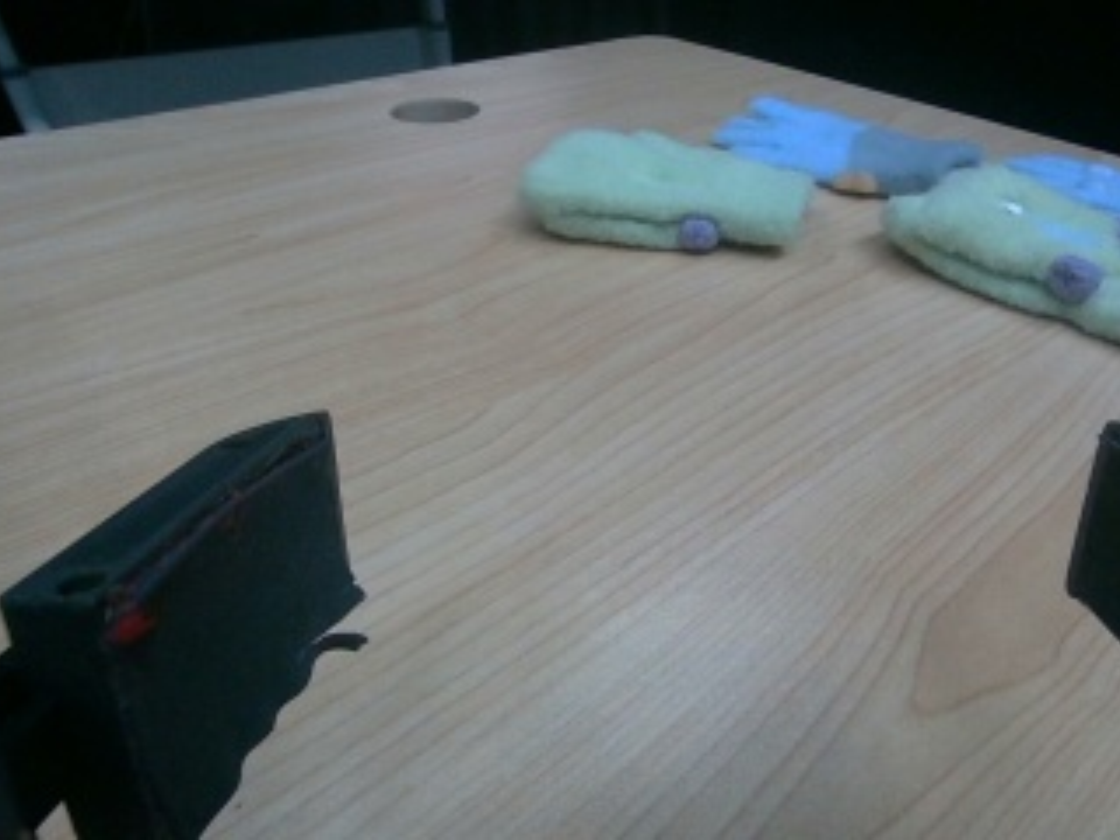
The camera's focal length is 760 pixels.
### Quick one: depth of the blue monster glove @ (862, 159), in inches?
It's about 13.8 in away.

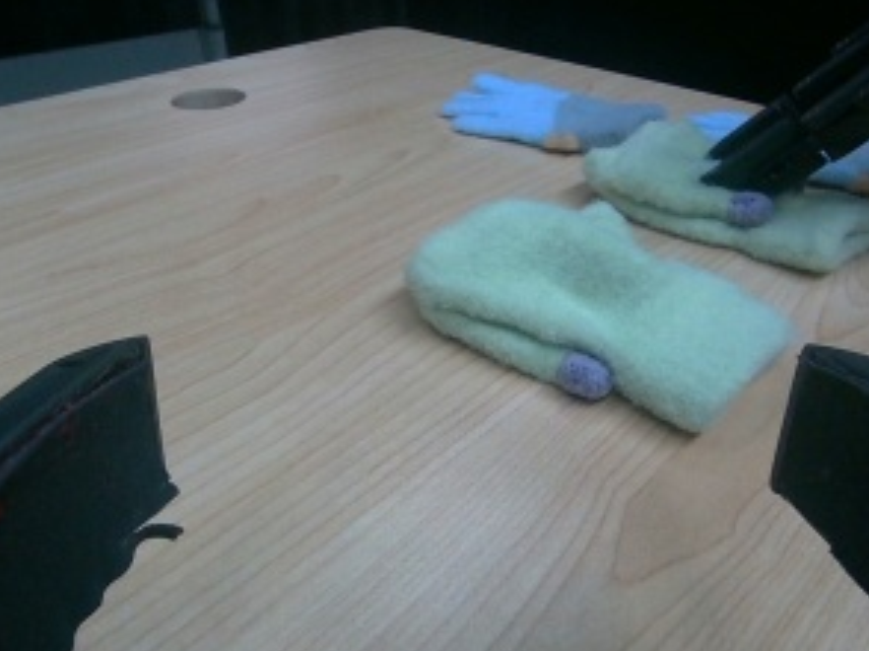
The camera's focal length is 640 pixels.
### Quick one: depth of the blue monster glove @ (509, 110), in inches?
It's about 14.9 in away.

